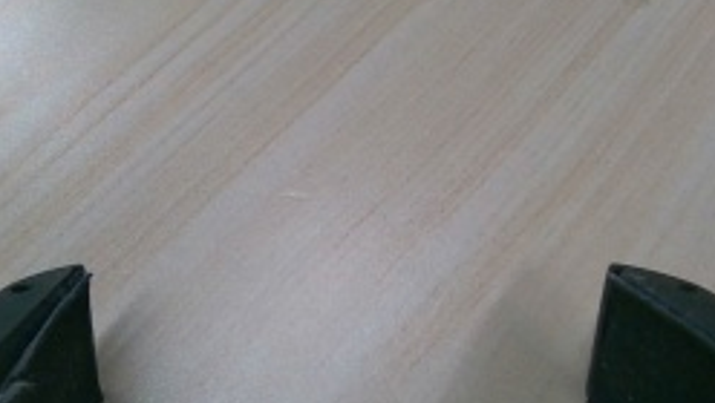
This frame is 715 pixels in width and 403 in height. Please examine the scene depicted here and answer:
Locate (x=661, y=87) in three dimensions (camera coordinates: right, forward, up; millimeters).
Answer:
(67, 150, 25)

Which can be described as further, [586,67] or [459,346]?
[586,67]

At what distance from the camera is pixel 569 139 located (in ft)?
0.46

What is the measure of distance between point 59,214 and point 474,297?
0.08 m

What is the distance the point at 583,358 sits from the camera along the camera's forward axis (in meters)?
0.11

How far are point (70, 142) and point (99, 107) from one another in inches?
0.41

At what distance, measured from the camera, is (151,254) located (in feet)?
0.37

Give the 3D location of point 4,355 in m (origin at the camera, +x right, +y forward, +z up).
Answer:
(-0.040, 0.065, -0.017)

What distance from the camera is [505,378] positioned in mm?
108

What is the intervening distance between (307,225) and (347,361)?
0.092 ft

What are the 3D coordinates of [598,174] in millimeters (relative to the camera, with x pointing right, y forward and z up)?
(48, 134, 5)

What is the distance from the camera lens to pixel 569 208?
129mm

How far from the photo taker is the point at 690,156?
139 mm

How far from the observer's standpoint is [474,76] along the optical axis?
146 mm

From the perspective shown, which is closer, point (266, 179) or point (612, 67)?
point (266, 179)

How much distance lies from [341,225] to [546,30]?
7.4cm

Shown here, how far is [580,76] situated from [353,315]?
3.11 inches

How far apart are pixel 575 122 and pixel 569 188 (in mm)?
18

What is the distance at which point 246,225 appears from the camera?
0.12 meters

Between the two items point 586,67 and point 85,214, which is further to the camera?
point 586,67

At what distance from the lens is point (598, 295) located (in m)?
0.12
